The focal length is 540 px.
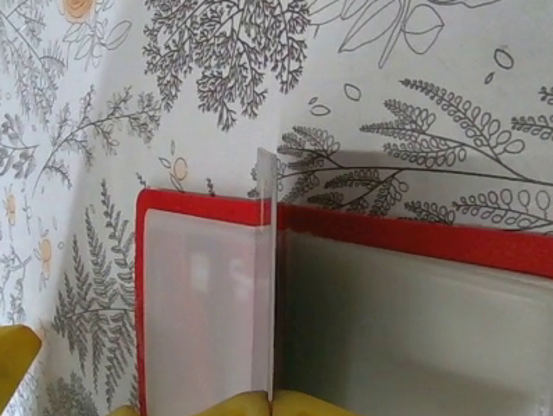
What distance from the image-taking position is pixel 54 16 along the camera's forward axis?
0.252 metres

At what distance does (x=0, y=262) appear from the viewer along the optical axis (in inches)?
12.64

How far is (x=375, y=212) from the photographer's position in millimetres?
119

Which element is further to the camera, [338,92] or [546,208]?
[338,92]

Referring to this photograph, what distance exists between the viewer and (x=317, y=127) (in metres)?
0.132

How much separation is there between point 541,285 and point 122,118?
160 mm

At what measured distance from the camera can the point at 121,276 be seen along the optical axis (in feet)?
0.676

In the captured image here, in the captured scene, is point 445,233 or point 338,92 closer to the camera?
point 445,233

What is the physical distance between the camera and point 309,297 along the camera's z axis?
5.04 inches

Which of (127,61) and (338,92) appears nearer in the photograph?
(338,92)

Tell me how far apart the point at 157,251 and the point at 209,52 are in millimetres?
63

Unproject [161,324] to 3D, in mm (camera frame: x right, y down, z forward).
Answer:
(-36, 37, 171)

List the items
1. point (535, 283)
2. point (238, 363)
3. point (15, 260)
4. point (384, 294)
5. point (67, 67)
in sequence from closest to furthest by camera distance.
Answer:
point (535, 283)
point (384, 294)
point (238, 363)
point (67, 67)
point (15, 260)

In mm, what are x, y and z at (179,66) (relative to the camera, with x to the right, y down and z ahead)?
(-31, -46, 175)

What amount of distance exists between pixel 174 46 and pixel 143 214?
2.24 inches

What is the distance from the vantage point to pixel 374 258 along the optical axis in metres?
0.113

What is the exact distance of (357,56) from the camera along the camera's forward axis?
12.2 cm

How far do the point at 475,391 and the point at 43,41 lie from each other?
0.824 ft

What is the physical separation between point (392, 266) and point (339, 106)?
40mm

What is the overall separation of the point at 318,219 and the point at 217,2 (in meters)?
0.076

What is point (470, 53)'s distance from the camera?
0.103 m

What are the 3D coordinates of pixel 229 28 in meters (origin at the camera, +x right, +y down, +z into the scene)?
(-0.013, -0.051, 0.156)

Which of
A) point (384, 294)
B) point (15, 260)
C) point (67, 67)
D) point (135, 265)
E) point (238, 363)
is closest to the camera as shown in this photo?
point (384, 294)
